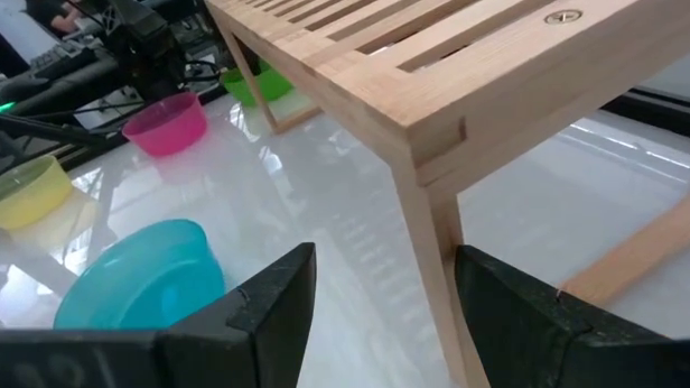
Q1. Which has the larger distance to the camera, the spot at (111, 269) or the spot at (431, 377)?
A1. The spot at (111, 269)

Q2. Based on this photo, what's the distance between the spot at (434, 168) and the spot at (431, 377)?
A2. 16.1 centimeters

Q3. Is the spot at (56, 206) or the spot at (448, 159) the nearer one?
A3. The spot at (448, 159)

